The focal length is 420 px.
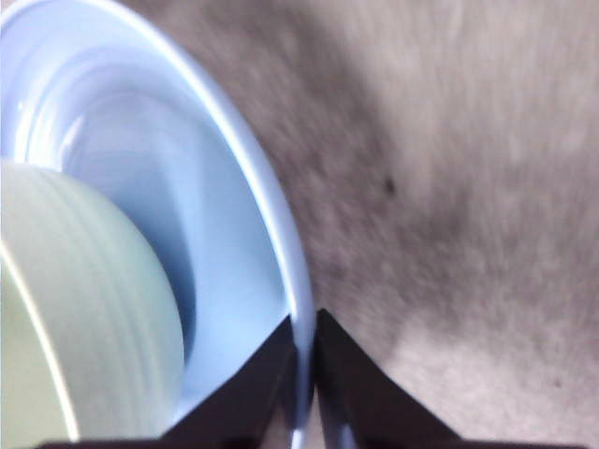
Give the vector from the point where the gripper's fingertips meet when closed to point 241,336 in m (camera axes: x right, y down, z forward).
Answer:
(-0.023, 0.009, 0.020)

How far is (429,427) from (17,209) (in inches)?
4.14

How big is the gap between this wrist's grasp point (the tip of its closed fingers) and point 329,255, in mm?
22

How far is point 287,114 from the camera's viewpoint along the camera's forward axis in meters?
0.131

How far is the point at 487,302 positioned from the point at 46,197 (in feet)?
0.395

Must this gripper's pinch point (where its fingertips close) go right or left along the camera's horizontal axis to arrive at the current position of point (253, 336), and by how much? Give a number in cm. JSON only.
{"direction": "left", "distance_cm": 1.9}

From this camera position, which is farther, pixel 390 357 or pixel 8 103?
pixel 8 103

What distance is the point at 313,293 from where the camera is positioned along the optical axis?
0.138 metres

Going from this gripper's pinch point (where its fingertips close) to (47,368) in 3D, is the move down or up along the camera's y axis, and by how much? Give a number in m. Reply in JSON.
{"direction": "down", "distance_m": 0.030}

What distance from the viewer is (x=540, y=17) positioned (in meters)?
0.091

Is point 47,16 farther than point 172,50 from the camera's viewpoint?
Yes

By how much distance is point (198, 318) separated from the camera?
155 mm

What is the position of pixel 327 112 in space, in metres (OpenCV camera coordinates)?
(0.006, -0.032, 0.123)

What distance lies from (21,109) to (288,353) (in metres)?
0.164

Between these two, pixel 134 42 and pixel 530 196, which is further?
pixel 134 42

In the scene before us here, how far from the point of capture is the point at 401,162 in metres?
0.114

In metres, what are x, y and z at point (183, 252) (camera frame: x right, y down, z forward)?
(-0.045, 0.011, 0.155)

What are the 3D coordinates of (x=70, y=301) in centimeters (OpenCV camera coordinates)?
(-5.7, 1.9, 10.2)

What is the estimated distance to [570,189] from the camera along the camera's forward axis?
9.4 centimetres

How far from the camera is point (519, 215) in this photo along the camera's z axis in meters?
0.100

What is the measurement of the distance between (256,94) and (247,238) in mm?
46

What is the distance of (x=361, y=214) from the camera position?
4.85 inches

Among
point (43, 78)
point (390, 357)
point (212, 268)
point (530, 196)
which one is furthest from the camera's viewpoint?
point (43, 78)

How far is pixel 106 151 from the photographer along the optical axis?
171mm

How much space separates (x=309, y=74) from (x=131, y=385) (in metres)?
0.100

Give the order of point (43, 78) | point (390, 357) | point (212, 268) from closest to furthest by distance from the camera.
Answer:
point (390, 357) → point (212, 268) → point (43, 78)

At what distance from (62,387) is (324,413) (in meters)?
0.061
